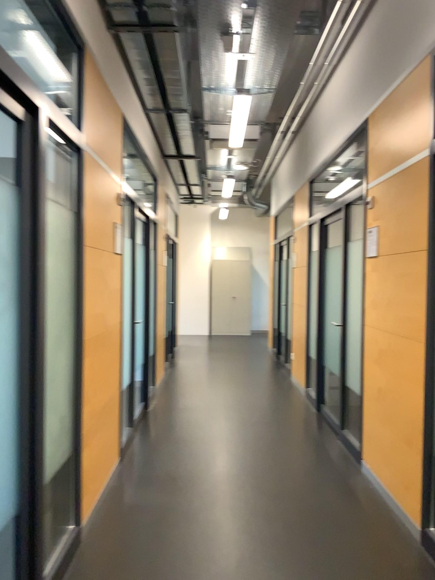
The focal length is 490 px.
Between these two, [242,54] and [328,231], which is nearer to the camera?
[242,54]

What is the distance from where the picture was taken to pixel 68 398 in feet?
8.05

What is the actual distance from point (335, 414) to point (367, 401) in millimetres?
1359

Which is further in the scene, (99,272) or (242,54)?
(242,54)

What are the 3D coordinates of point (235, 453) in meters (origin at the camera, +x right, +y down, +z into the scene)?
(0.14, 1.33, 3.91)

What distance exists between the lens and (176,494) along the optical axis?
3.15 m

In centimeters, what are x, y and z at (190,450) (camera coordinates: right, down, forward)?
(-23, 132, 394)

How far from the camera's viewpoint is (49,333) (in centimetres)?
231

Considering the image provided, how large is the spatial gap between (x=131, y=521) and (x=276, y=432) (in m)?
1.95

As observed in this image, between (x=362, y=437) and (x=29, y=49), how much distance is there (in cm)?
327

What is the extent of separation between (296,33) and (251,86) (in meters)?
0.98

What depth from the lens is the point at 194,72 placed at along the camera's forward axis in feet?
13.6

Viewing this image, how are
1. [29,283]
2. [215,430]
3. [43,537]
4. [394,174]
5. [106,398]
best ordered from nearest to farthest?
[29,283], [43,537], [394,174], [106,398], [215,430]

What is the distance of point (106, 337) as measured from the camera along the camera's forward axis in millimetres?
3201

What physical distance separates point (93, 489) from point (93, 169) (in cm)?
192

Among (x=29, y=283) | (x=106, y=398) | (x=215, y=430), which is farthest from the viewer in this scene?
(x=215, y=430)

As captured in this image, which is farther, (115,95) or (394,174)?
(115,95)

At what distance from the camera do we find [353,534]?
269 cm

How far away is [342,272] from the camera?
4.32 metres

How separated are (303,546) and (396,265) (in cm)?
169

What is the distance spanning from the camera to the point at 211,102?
16.3 feet

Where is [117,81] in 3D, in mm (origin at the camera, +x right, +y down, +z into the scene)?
(-667, -1370, 3217)

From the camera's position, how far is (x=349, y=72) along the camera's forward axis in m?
3.90
